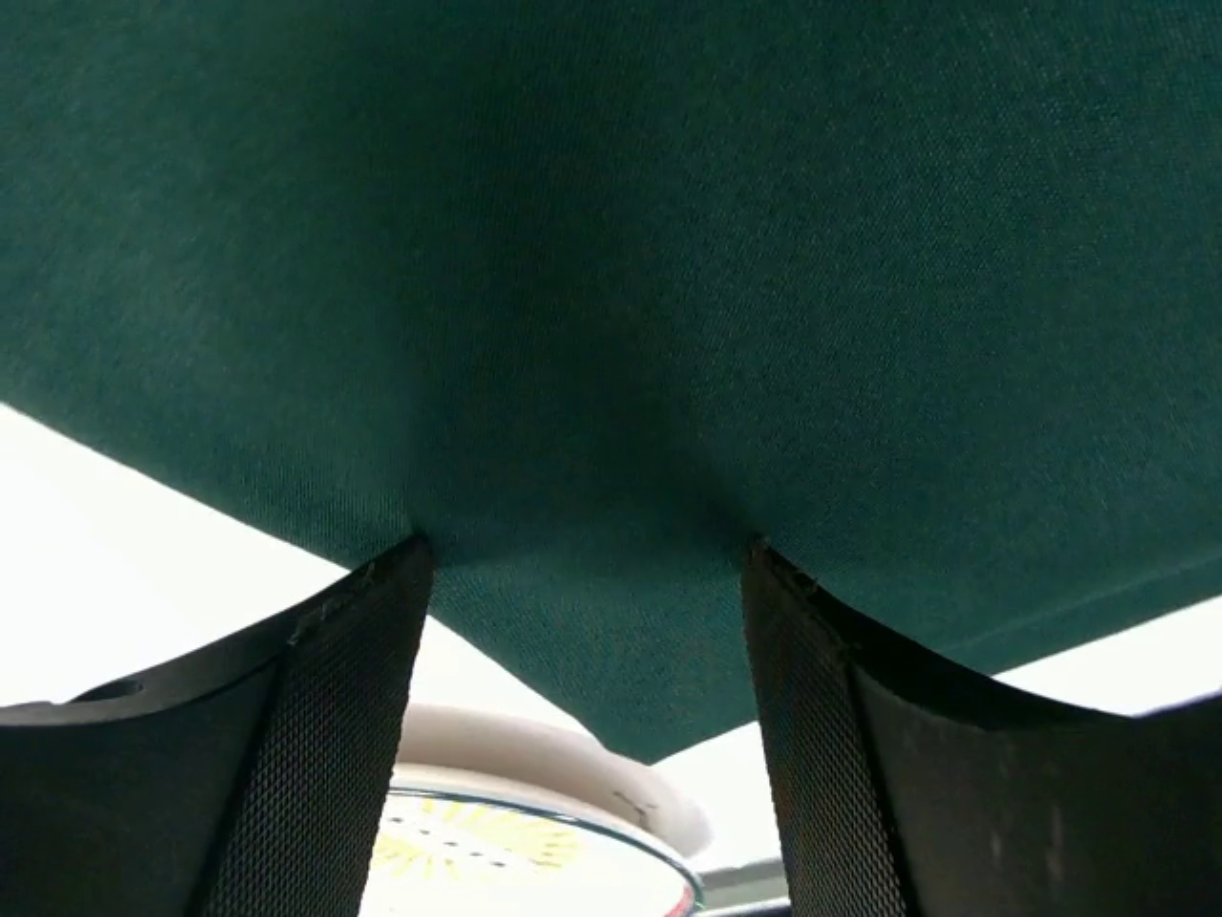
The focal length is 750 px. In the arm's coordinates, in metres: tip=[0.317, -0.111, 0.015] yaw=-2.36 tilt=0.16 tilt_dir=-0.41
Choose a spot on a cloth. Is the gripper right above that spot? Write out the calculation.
Cloth: at (613, 287)
Spot straight below the gripper: (580, 549)
Error right in the picture ~ 0.006 m
Error up in the picture ~ 0.059 m
Picture right, in the arm's axes = (cos(yaw), sin(yaw)) = (cos(-2.36), sin(-2.36)) = (-0.710, -0.704)
Picture up, in the arm's axes = (-sin(yaw), cos(yaw)) = (0.704, -0.710)
Move = error right * picture right + error up * picture up = 0.006 * (-0.710, -0.704) + 0.059 * (0.704, -0.710) = (0.037, -0.046) m
Goal = tip + move = (0.317, -0.111) + (0.037, -0.046) = (0.354, -0.157) m
Distance to move = sqrt(0.037**2 + (-0.046)**2) = 0.059 m
Lined up (within 0.02 m)? 0.059 >= 0.02, so no
